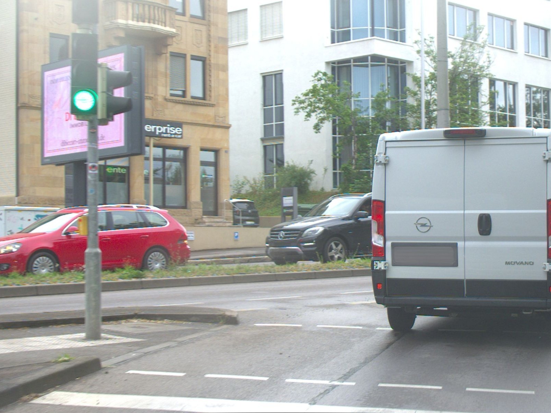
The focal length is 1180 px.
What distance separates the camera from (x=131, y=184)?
44.5 metres

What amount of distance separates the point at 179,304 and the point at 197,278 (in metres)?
4.45

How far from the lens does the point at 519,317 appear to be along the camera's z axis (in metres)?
12.4

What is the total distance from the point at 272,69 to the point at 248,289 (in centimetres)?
4083

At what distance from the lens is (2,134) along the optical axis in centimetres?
4240

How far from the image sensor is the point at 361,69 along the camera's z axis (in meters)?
56.5

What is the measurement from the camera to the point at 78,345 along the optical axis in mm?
11170

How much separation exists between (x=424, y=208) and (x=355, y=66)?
149 feet

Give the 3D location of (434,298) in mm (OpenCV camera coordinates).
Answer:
(1588, 916, 11814)

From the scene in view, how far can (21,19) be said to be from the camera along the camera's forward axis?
137 ft

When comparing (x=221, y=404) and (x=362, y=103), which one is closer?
(x=221, y=404)

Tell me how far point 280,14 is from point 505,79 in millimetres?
12485

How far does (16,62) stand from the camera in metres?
41.8

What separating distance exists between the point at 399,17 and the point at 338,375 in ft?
160

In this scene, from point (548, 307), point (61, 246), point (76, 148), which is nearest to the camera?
point (548, 307)

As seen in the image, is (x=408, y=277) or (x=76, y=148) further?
(x=76, y=148)

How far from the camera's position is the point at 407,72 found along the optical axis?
187 feet

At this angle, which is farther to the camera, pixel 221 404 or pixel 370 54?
pixel 370 54

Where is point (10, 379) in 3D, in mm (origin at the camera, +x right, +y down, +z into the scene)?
(-1927, 1252, 8604)

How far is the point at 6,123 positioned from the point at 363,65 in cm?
2020

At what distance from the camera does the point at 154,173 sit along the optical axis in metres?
44.9

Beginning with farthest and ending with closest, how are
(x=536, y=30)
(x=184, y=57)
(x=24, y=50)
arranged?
(x=536, y=30) → (x=184, y=57) → (x=24, y=50)

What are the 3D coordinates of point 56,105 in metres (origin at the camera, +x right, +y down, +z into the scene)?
(-7.73, -3.55, 41.71)
